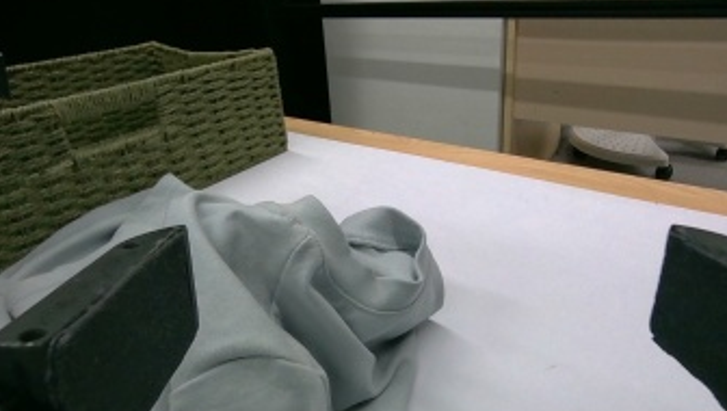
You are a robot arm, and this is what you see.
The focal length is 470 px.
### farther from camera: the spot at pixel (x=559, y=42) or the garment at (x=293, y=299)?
The spot at pixel (x=559, y=42) sits farther back.

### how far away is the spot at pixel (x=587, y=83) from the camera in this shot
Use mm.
It's about 1319mm away.

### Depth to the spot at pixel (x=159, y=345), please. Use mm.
I'd say 78mm.

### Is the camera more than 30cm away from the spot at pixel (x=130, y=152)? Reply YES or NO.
YES.

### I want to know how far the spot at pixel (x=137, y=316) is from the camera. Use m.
Around 0.072m.

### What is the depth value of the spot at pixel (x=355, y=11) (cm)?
The camera is 132.4cm from the spot at pixel (x=355, y=11).

